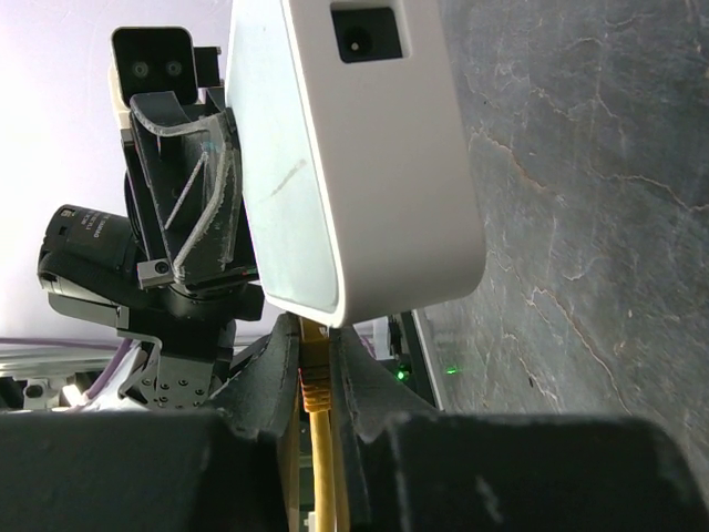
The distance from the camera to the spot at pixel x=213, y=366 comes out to 30.8 cm.
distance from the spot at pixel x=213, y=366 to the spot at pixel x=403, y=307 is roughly 26.2 cm
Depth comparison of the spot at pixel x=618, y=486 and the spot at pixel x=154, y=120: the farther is the spot at pixel x=154, y=120.
